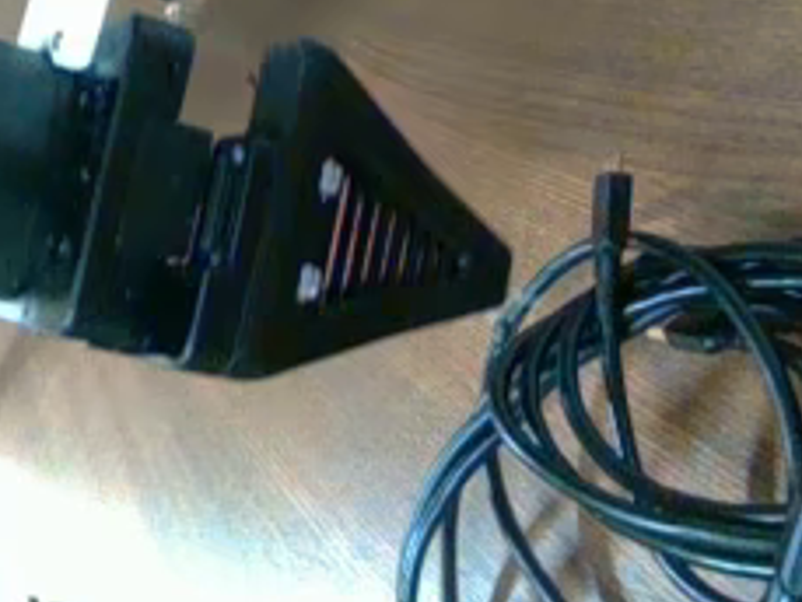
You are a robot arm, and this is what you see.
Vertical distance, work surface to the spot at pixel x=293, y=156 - 6.3 inches
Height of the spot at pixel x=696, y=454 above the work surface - 0.0 inches
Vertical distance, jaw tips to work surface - 7.6 inches
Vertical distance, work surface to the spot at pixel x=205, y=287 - 6.4 inches
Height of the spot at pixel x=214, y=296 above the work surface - 6.3 inches
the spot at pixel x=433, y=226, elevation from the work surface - 4.6 inches
